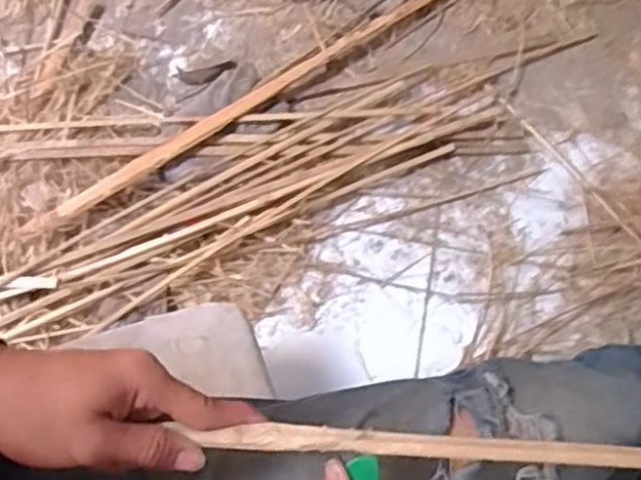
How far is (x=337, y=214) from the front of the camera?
0.928 m

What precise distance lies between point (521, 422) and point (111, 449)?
28.0 cm

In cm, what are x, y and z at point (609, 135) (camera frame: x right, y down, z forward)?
(40.1, -14.1, 101.0)

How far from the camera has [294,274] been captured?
89.2 centimetres

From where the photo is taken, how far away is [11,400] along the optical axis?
1.177 feet

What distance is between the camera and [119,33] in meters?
1.013

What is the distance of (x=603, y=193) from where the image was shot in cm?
95.6

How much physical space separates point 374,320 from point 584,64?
491mm

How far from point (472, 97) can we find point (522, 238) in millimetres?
211

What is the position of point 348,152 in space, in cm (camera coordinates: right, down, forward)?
(3.6, -10.9, 93.0)

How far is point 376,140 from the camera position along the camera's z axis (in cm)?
95.1

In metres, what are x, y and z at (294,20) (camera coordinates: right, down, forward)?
(-0.039, -0.309, 1.036)

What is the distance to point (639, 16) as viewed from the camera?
1.075 m

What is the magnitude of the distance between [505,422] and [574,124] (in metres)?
0.629

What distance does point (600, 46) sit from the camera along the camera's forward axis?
41.39 inches

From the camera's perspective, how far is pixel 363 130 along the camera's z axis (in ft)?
3.143

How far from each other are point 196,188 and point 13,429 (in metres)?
0.570

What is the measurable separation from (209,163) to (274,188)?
91 millimetres
